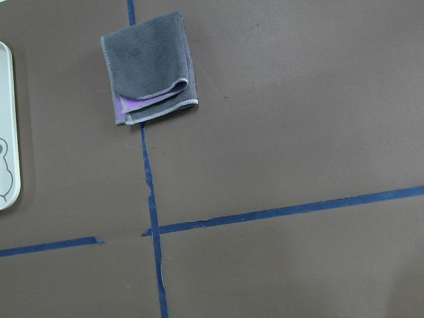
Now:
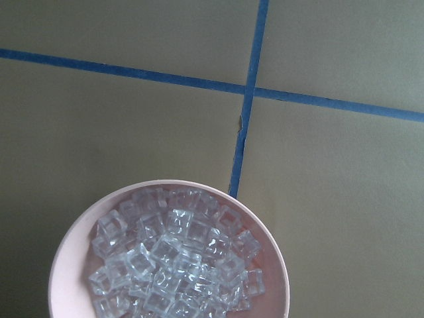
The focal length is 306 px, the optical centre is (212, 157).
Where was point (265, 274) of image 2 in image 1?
out of view
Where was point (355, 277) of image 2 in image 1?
out of view
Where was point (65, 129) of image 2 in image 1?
[333, 269]
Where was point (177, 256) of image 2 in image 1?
out of view
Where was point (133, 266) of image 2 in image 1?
out of view
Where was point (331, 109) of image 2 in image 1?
out of view
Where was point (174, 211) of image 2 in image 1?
out of view
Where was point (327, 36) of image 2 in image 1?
out of view
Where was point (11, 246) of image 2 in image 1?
out of view
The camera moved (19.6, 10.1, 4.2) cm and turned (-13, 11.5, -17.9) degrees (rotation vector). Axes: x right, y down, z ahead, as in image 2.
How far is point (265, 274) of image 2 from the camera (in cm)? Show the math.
Match in image 1: out of view, so can't triangulate
Depth by eye ≈ 30.1 cm
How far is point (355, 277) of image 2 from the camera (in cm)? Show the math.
Match in image 1: out of view, so can't triangulate
Depth by eye ≈ 35.7 cm
